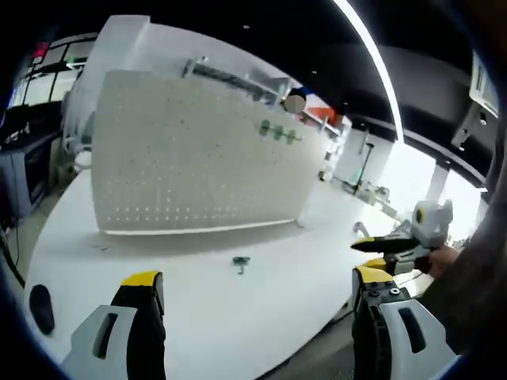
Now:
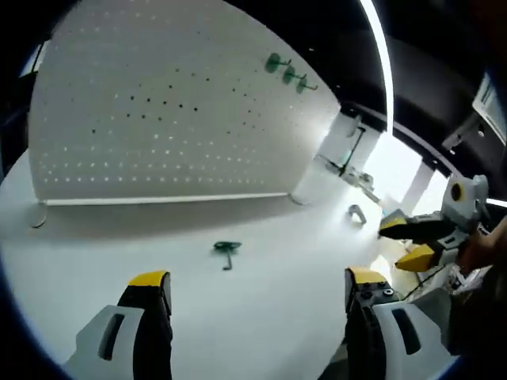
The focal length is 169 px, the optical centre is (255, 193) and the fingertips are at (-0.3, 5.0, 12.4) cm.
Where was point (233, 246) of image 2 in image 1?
[246, 261]
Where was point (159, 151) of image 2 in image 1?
[184, 199]
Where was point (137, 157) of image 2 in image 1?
[168, 203]
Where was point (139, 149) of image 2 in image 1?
[168, 197]
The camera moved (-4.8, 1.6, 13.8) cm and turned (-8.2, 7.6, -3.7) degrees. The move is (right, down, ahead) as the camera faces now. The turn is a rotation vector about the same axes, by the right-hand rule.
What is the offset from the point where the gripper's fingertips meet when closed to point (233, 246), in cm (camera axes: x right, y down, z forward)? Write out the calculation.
In image 1: (246, 261)
Lens distortion: too large to triangulate
Depth by eye ~ 26.2 cm
Right of the camera ~ -3.5 cm
Down from the camera ~ 8.6 cm
From the fingertips = (right, down, depth) - fingertips = (-3.5, 8.6, 26.2) - (-0.3, 5.0, 12.4) = (-3.2, 3.6, 13.8) cm
Is that point where the fingertips would close? no
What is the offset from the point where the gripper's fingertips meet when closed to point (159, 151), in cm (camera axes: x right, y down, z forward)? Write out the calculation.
In image 1: (184, 199)
Lens distortion: too large to triangulate
Depth by eye ~ 23.1 cm
Right of the camera ~ -15.3 cm
Down from the camera ~ -6.7 cm
From the fingertips = (right, down, depth) - fingertips = (-15.3, -6.7, 23.1) - (-0.3, 5.0, 12.4) = (-15.0, -11.7, 10.7) cm
Is that point where the fingertips would close? no
